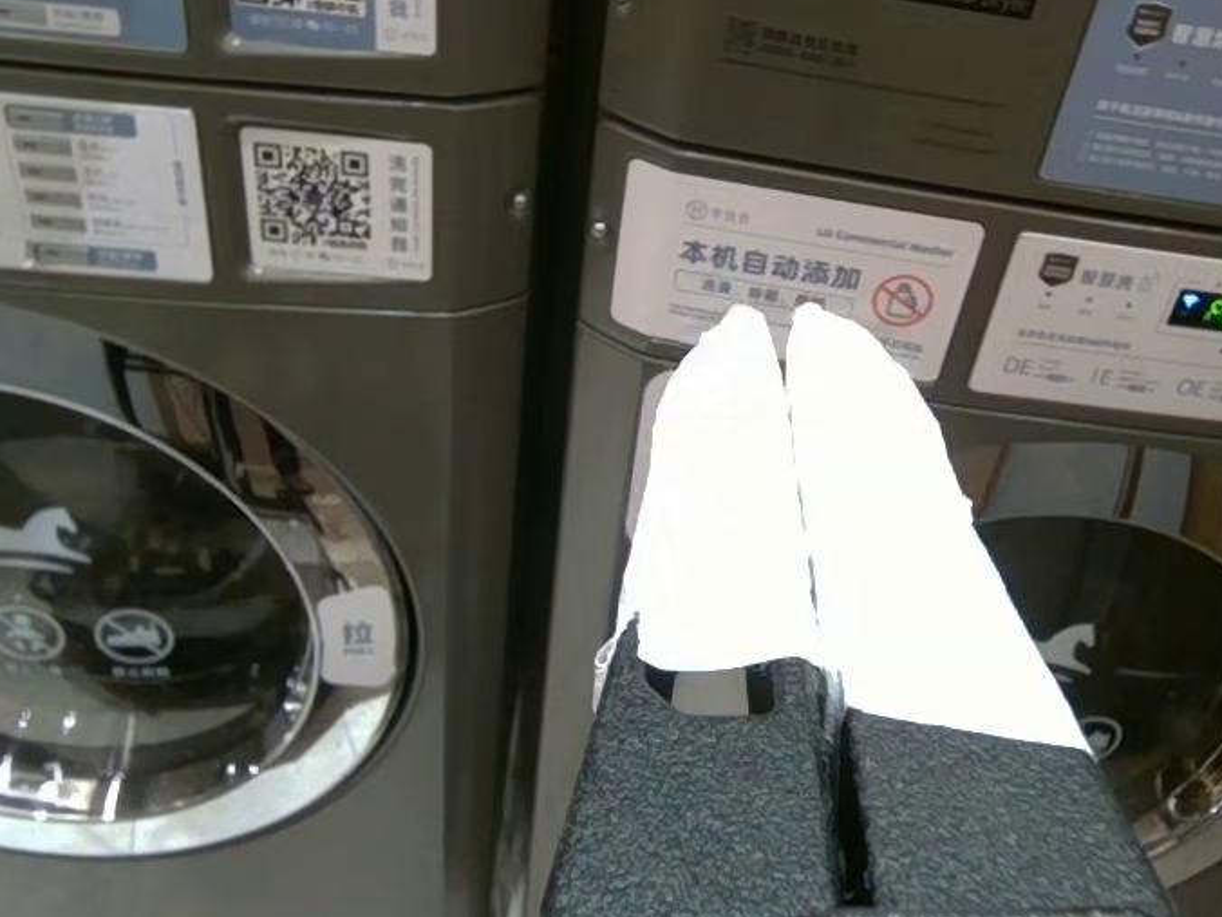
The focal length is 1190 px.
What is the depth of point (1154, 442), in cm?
70.3
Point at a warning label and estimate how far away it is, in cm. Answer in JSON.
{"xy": [723, 243], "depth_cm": 64.1}
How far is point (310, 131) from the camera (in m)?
0.614
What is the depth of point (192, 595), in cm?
82.8
